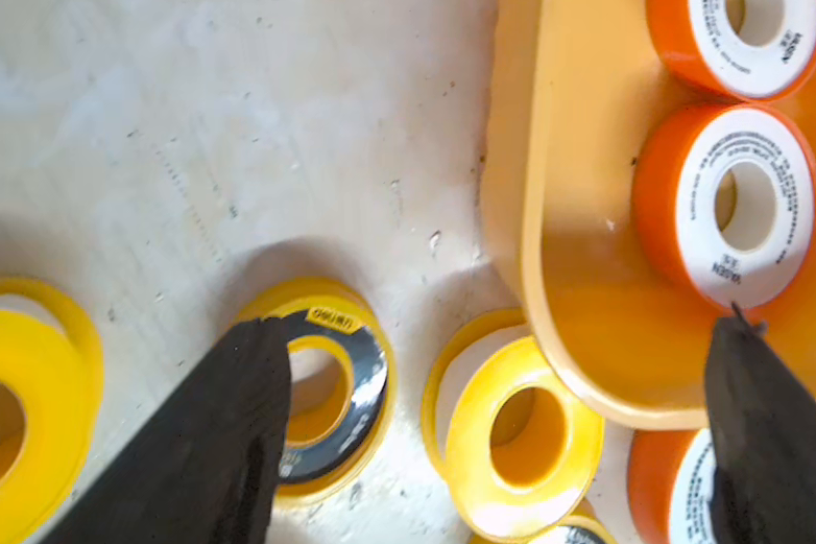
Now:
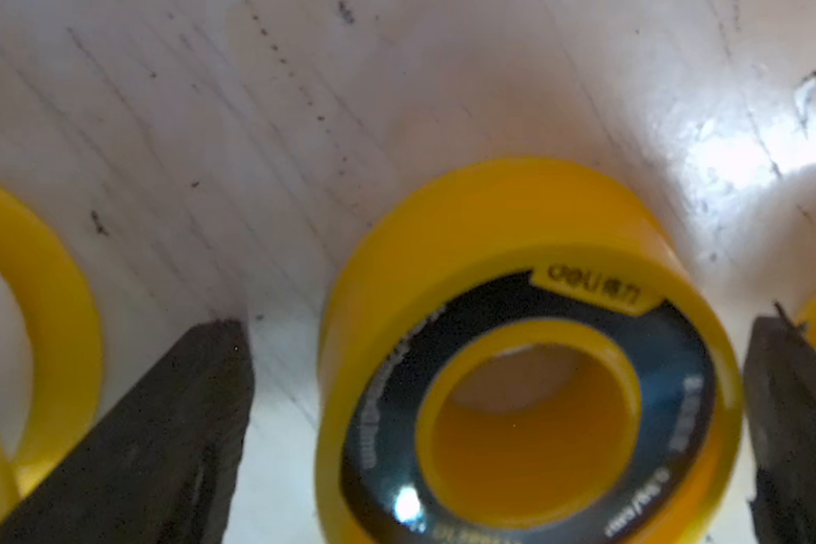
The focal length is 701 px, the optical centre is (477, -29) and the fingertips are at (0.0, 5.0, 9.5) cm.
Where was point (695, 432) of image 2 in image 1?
[379, 396]
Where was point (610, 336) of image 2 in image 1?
[340, 344]
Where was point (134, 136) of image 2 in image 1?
[134, 272]
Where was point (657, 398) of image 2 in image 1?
[360, 376]
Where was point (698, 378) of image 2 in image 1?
[378, 366]
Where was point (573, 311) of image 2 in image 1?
[325, 332]
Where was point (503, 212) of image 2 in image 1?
[297, 293]
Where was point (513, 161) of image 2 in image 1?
[304, 277]
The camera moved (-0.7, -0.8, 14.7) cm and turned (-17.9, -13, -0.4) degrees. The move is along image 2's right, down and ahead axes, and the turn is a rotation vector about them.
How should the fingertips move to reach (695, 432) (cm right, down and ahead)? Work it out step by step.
Same point in image 1: (379, 396)
Lens distortion: small, but non-square pixels can throw off triangulation
Depth ≈ 9.0 cm
Right of the camera ≈ 2.8 cm
Down from the camera ≈ 5.6 cm
Offset = (right, down, depth) - fingertips = (2.8, 5.6, 9.0) - (0.0, 5.0, 9.5) = (2.8, 0.6, -0.5) cm
Would closing now pinch that exact spot? maybe
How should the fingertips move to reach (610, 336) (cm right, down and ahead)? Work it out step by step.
Same point in image 1: (340, 344)
Lens distortion: small, but non-square pixels can throw off triangulation
Depth ≈ 8.4 cm
Right of the camera ≈ 1.6 cm
Down from the camera ≈ 4.1 cm
Offset = (right, down, depth) - fingertips = (1.6, 4.1, 8.4) - (0.0, 5.0, 9.5) = (1.6, -0.9, -1.1) cm
Would closing now pinch that exact spot? maybe
